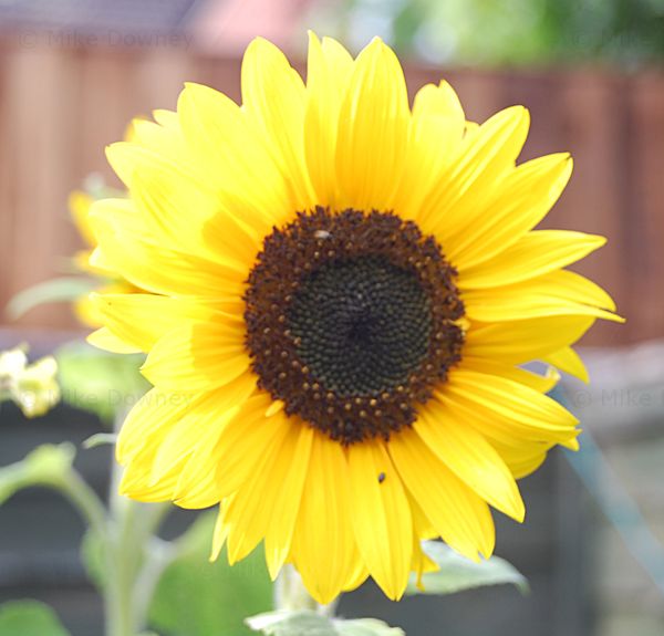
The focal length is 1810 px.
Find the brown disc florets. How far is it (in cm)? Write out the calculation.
Position in the image: (351, 321)
Endpoints: (333, 212), (373, 436)
Apparent span = √((373 − 333)² + (436 − 212)²) = 228 px
True span ≈ 6.6 cm
Distance = focal length × true span ÷ apparent span = 1810 × 6.6 ÷ 228 = 52.4 cm
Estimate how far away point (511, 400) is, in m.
0.500
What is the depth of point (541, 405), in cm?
49.5
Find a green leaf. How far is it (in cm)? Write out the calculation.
Position in the image: (464, 572)
Endpoints: (411, 580), (525, 577)
Apparent span = √((525 − 411)² + (580 − 577)²) = 114 px
True span ≈ 3.5 cm
Distance = focal length × true span ÷ apparent span = 1810 × 3.5 ÷ 114 = 55.6 cm
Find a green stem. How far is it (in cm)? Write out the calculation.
Position in the image: (84, 501)
Endpoints: (66, 475), (105, 534)
Apparent span = √((105 − 66)² + (534 − 475)²) = 71 px
True span ≈ 2.5 cm
Distance = focal length × true span ÷ apparent span = 1810 × 2.5 ÷ 71 = 63.7 cm
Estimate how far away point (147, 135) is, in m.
0.491
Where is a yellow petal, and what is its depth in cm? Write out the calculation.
Position in the image: (325, 522)
Endpoints: (323, 602), (325, 436)
Apparent span = √((325 − 323)² + (602 − 436)²) = 166 px
True span ≈ 4.6 cm
Distance = focal length × true span ÷ apparent span = 1810 × 4.6 ÷ 166 = 50.2 cm
